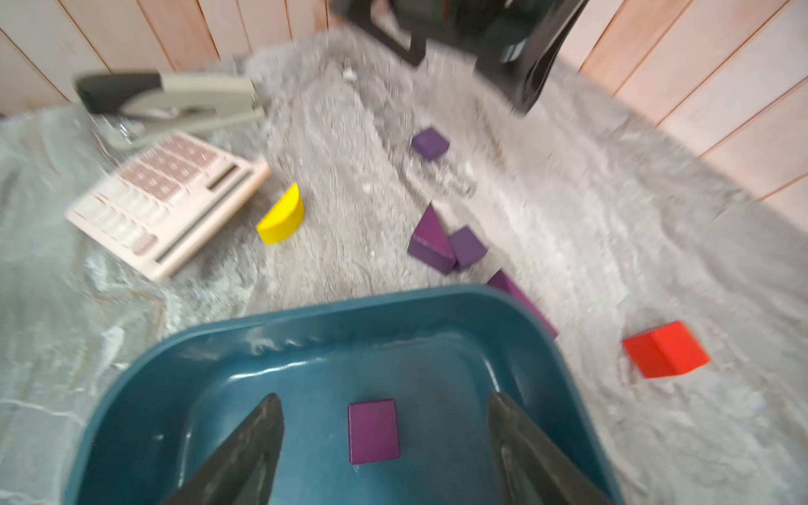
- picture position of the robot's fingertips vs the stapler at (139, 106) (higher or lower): lower
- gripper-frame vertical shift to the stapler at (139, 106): up 3.2 inches
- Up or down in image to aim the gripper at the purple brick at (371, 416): down
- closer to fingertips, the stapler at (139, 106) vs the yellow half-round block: the yellow half-round block
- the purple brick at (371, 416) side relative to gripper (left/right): left
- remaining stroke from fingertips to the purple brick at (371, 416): 1.8 inches
